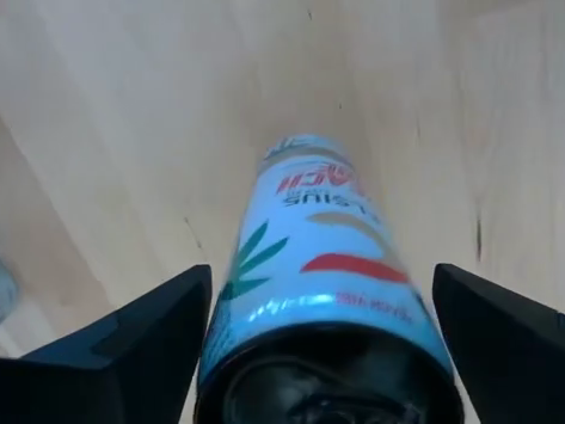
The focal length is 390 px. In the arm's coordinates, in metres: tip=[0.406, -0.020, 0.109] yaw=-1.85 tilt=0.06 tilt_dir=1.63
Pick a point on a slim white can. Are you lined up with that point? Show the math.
Slim white can: pixel (321, 292)
Where the gripper would land: (317, 280)
Offset right in the picture ≈ 0.000 m
Offset up in the picture ≈ 0.016 m (measured parallel to the ground, though from here the point appears below the landing spot)
Picture right, in the arm's axes = (cos(yaw), sin(yaw)) = (cos(-1.85), sin(-1.85)) = (-0.276, -0.961)
Picture up, in the arm's axes = (-sin(yaw), cos(yaw)) = (0.961, -0.276)
Move = offset right · picture right + offset up · picture up = 0.000 · (-0.276, -0.961) + 0.016 · (0.961, -0.276) = (0.015, -0.004) m
New position = tip + move = (0.406, -0.020) + (0.015, -0.004) = (0.421, -0.024) m
Length of the move = √(0.015² + (-0.004)²) = 0.016 m
Lined up (within 0.02 m)? 0.016 < 0.02, so yes
